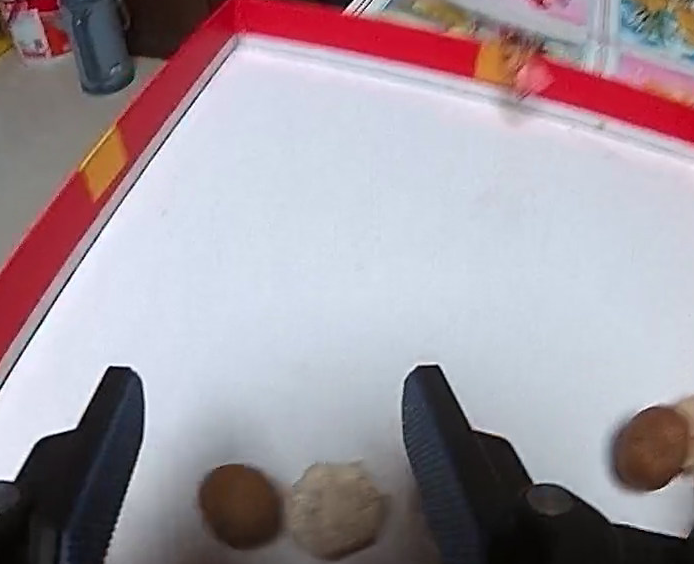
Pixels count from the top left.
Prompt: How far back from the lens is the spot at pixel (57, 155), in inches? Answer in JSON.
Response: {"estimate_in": 54.0}

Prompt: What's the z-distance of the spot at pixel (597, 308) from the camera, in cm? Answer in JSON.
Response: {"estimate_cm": 21.2}

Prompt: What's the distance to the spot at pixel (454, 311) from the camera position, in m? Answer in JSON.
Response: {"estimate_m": 0.207}

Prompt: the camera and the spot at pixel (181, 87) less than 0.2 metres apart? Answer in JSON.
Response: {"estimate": false}

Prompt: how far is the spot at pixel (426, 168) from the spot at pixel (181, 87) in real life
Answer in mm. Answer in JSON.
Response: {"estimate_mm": 110}

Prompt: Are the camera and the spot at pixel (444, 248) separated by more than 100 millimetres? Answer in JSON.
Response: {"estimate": true}

